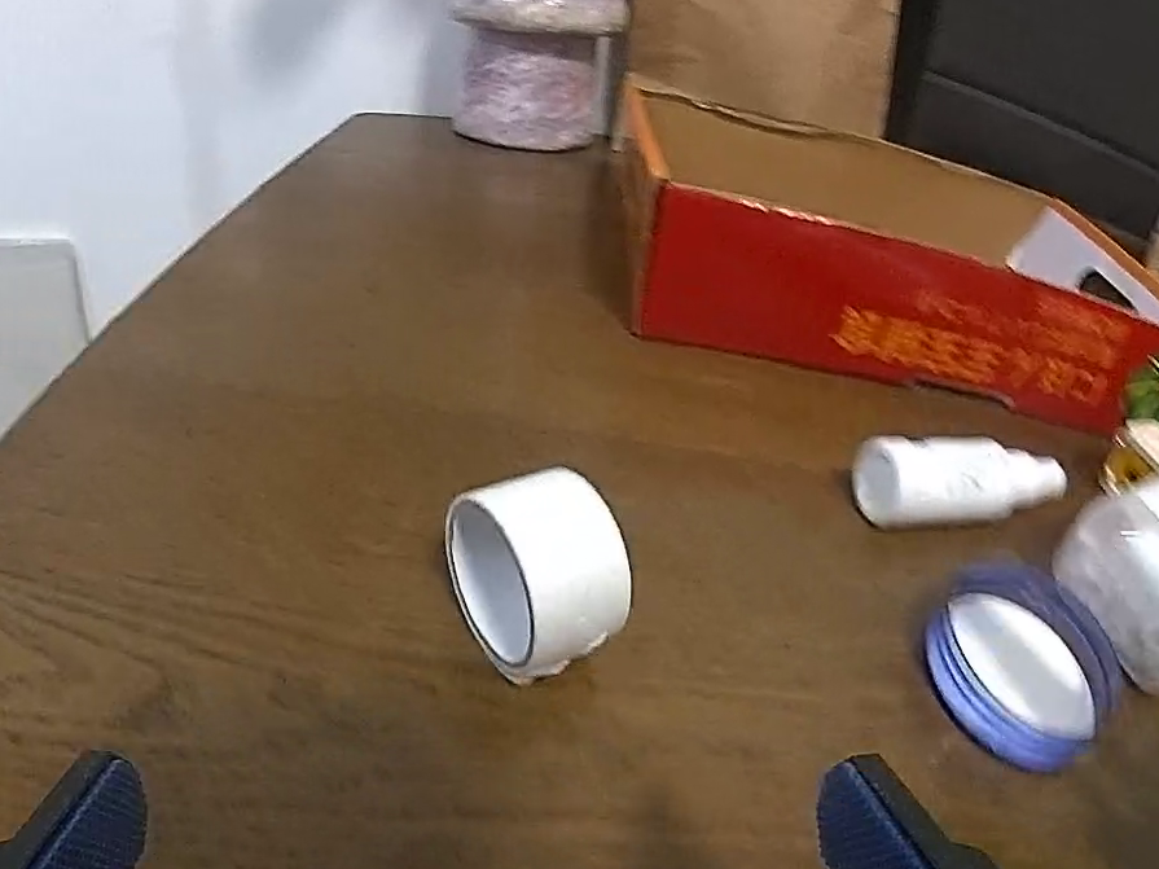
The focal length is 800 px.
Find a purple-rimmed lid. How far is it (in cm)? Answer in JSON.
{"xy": [1017, 668], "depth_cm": 19.8}
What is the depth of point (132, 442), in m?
0.26
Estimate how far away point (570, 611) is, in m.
0.17
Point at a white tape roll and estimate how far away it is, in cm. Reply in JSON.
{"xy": [544, 571], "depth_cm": 16.7}
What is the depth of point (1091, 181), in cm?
44.3
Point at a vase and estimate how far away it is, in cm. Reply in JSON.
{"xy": [544, 1], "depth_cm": 44.8}
